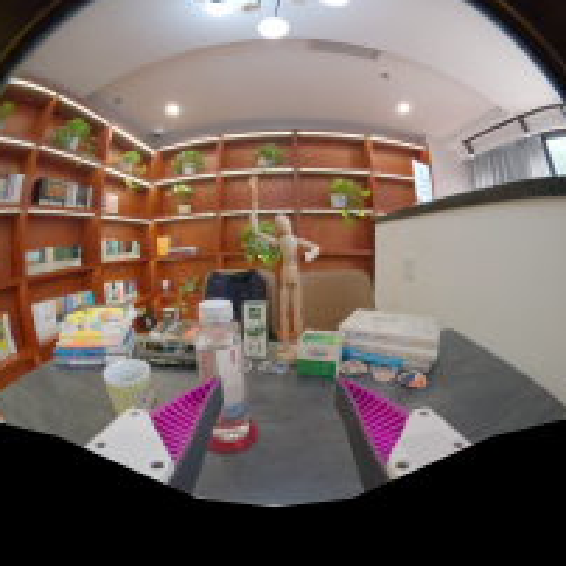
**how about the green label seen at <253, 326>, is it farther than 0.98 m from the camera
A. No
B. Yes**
A

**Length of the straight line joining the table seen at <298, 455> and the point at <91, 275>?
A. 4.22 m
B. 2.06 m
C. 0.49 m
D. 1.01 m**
B

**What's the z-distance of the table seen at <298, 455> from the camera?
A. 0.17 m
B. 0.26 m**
B

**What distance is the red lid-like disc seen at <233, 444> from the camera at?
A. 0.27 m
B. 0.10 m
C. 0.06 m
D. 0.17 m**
A

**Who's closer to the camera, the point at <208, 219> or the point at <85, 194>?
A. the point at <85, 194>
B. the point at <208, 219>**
A

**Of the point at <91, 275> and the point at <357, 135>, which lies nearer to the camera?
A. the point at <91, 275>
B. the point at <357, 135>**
A

